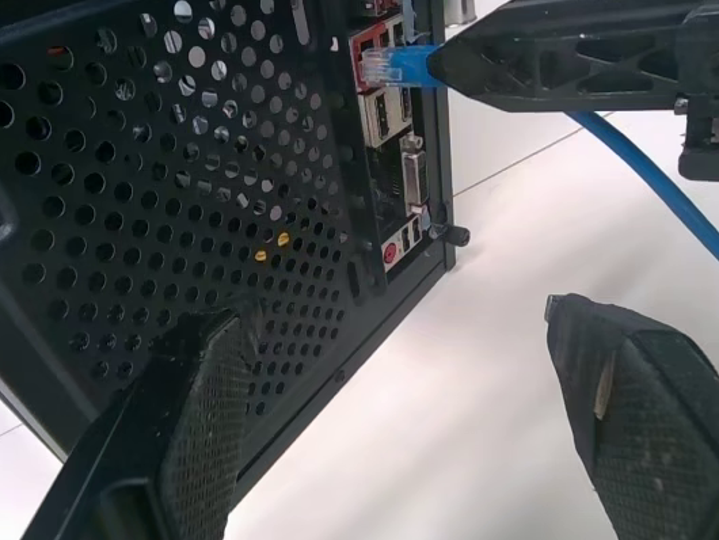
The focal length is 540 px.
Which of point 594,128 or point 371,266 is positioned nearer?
point 594,128

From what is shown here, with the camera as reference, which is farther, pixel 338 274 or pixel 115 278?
pixel 338 274

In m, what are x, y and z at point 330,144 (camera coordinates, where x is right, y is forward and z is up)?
(-0.010, 0.181, 0.042)

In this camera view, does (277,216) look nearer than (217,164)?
No

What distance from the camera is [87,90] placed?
114 millimetres

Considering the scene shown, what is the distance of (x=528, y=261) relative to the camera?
0.273 metres

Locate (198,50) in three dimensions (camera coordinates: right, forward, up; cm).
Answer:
(-4.0, 13.3, 5.5)

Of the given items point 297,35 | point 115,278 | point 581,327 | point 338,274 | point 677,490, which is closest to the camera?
point 677,490

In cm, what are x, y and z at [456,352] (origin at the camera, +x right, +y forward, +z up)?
(4.3, 23.8, -3.6)

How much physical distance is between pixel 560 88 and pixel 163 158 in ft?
0.325

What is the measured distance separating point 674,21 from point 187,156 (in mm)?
116

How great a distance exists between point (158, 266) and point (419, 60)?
10.2 cm

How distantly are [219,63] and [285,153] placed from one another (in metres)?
0.036

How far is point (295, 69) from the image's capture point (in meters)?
0.159

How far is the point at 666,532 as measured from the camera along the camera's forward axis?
6.5 centimetres

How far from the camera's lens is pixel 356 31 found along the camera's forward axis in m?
0.178

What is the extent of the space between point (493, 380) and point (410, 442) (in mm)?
45

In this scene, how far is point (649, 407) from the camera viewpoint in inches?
2.69

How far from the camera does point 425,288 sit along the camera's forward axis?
0.874 feet

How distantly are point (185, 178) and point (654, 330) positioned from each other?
4.52 inches

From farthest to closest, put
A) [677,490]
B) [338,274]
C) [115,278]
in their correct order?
1. [338,274]
2. [115,278]
3. [677,490]

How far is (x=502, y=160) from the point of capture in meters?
0.335

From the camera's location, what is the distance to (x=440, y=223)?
25.8cm
